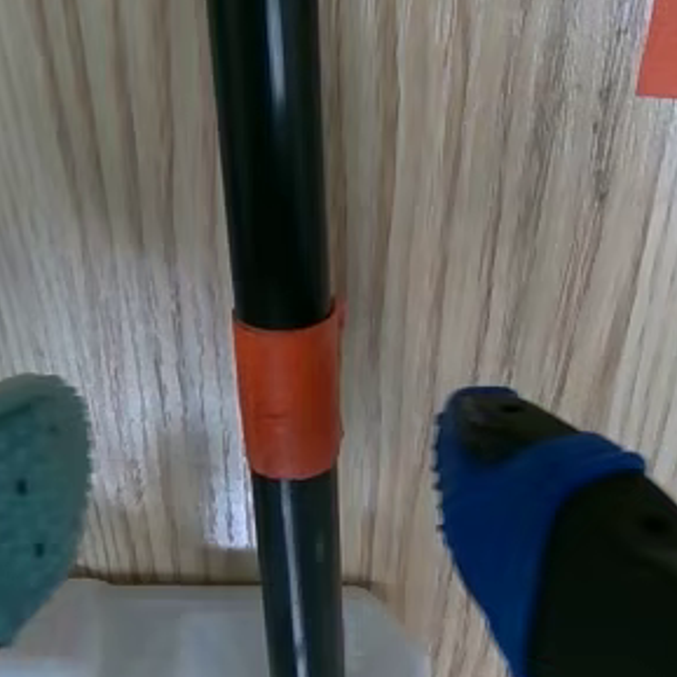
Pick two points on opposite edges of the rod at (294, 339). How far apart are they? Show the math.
True size ≈ 1.3 cm
Opposite edges: (235, 343), (338, 337)
Apparent size = √((338 - 235)² + (343 - 337)²) = 103 px
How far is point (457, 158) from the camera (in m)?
0.12
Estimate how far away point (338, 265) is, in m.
0.13
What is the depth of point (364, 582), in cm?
17.3
